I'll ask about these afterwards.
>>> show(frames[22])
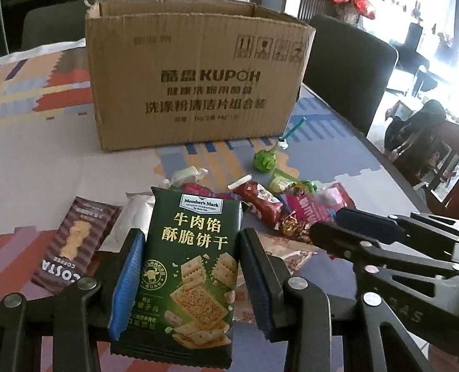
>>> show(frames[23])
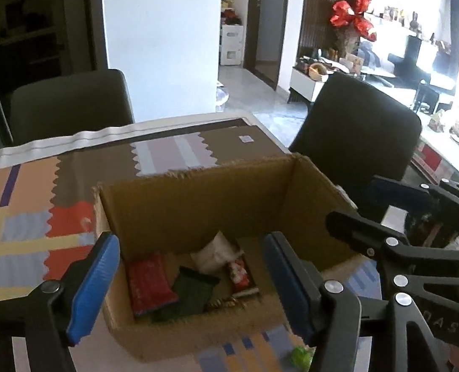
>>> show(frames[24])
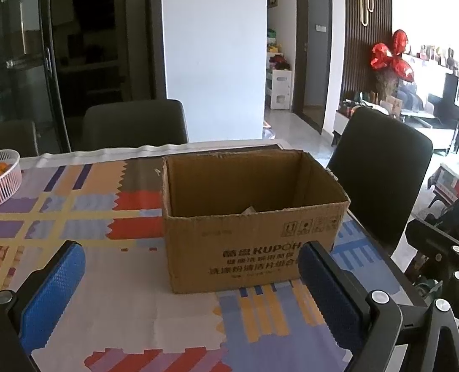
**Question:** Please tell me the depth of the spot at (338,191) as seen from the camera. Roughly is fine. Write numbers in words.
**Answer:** Thirty-three centimetres.

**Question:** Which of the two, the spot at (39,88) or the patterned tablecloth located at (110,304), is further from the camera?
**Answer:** The spot at (39,88).

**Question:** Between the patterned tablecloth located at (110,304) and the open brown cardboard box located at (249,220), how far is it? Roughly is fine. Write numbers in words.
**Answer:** Twenty-three centimetres.

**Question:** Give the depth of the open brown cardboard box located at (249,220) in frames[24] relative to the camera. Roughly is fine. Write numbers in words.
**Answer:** Twenty-eight centimetres.

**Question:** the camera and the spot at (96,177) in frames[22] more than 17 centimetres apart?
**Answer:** Yes.

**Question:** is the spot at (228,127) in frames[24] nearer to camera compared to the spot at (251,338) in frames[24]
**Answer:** No.

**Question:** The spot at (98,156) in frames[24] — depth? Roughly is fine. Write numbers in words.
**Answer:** Seventy centimetres.

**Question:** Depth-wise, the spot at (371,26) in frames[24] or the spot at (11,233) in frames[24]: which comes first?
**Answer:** The spot at (11,233) in frames[24].

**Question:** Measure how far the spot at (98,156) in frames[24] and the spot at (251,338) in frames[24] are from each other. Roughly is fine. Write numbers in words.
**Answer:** Sixty-five centimetres.

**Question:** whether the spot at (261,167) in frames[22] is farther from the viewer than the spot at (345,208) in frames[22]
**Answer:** Yes.

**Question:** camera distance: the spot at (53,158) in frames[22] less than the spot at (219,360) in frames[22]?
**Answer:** No.

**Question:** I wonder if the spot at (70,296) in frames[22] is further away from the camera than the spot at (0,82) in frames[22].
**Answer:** No.

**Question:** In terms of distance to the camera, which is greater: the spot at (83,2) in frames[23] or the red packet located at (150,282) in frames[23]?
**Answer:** The spot at (83,2) in frames[23].

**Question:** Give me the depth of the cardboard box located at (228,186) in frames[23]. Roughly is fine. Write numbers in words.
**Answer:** Twenty-eight centimetres.

